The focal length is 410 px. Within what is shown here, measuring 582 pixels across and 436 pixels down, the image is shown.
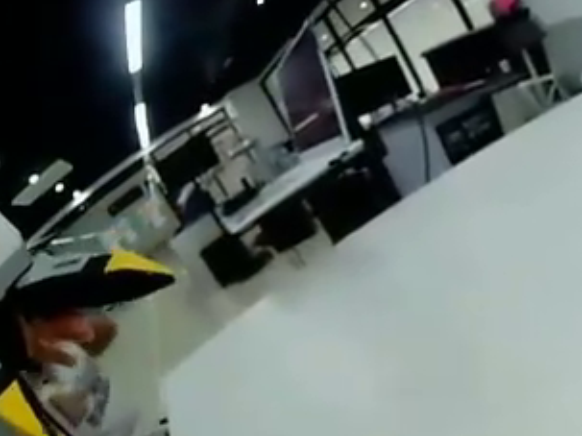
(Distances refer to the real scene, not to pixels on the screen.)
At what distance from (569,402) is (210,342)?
46.2 centimetres

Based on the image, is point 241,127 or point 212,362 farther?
point 241,127

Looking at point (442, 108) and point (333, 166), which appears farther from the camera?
point (442, 108)

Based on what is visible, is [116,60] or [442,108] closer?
[442,108]

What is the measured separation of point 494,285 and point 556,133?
0.472 meters

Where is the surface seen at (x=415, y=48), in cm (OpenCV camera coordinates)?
(115.8, -179.0, 379.9)

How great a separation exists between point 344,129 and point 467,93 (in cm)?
174.5

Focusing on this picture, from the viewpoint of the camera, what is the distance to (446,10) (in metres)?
3.214

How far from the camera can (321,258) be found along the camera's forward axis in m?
0.597

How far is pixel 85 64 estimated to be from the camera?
3178 mm

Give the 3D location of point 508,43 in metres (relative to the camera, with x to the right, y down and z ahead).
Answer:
(1.180, -1.110, 2.009)

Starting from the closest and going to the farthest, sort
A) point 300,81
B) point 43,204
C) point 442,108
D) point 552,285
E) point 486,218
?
point 552,285 → point 486,218 → point 300,81 → point 442,108 → point 43,204

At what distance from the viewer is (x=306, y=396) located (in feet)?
0.987

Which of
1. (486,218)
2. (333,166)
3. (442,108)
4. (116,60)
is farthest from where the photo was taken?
(116,60)

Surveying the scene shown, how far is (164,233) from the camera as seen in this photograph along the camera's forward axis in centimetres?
531.1

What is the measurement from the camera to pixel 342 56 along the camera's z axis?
4.691 meters

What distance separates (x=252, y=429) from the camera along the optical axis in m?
0.298

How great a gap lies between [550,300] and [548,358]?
2.38 inches

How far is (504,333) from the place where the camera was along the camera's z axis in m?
0.239

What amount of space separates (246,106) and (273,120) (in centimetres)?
41.9

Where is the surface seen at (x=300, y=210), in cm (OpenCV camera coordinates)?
(8.1, -6.6, 355.1)

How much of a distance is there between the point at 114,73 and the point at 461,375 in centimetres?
426.4

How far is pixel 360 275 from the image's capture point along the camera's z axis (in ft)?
1.521
